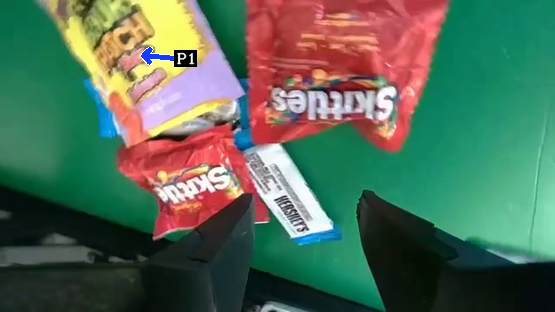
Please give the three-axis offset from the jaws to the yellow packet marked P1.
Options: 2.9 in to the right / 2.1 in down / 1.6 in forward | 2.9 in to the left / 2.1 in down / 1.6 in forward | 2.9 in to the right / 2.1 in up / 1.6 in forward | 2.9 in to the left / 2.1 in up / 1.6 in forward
2.9 in to the left / 2.1 in up / 1.6 in forward
